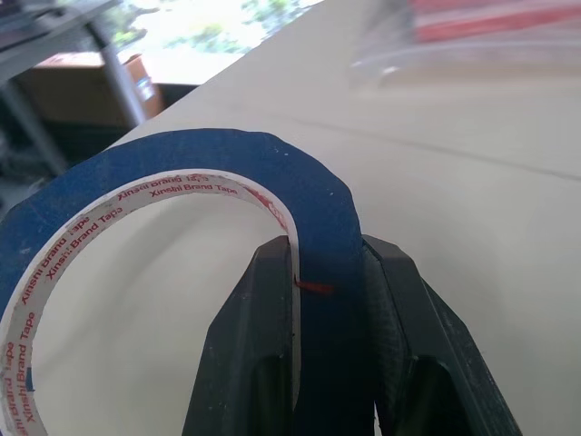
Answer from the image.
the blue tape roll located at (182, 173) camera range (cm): 11.3
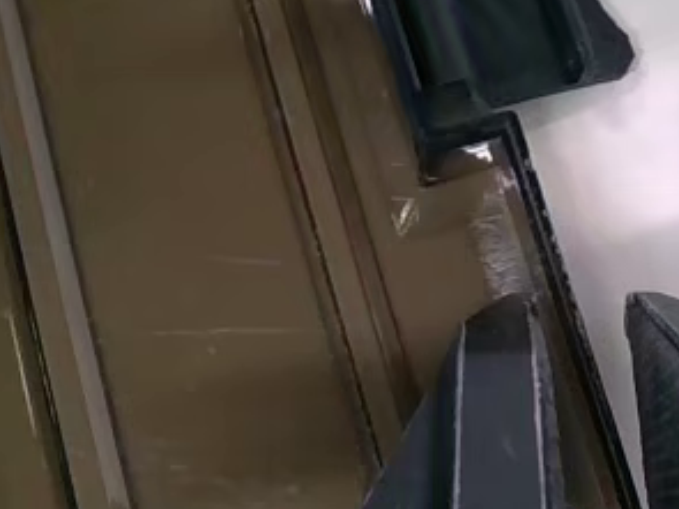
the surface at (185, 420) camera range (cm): 10.4
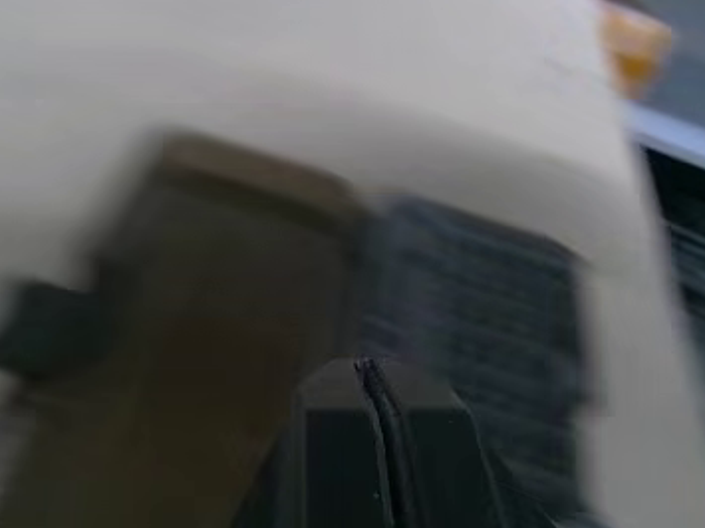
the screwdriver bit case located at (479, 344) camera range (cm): 25.1
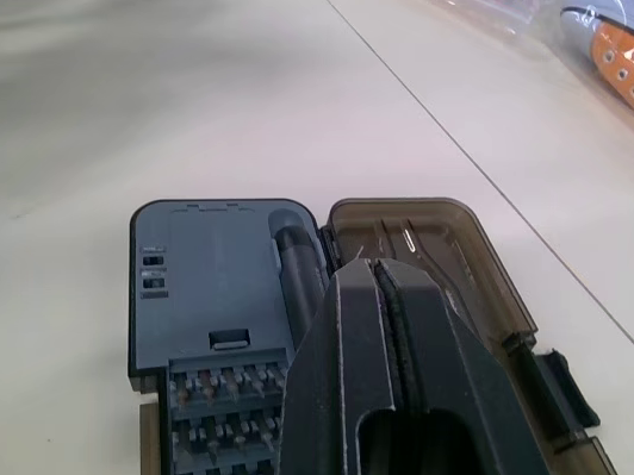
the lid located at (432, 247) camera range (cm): 23.7
